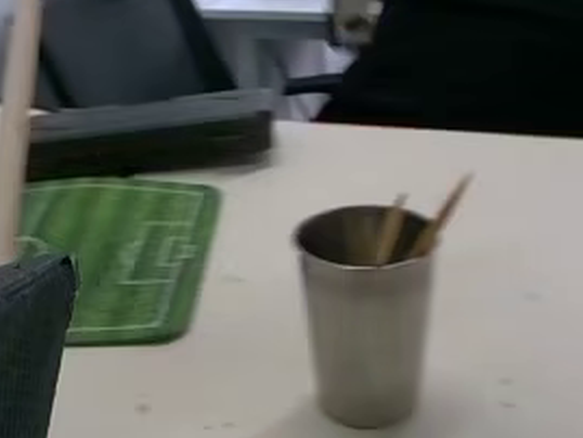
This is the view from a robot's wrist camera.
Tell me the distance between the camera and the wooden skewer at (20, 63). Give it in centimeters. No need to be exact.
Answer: 19 centimetres
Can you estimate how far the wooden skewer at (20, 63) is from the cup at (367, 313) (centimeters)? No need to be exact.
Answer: 20 centimetres
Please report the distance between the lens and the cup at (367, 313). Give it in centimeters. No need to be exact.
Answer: 35 centimetres
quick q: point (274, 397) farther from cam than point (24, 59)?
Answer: Yes
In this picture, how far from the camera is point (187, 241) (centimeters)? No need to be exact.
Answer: 54 centimetres
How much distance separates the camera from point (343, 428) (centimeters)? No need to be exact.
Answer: 38 centimetres
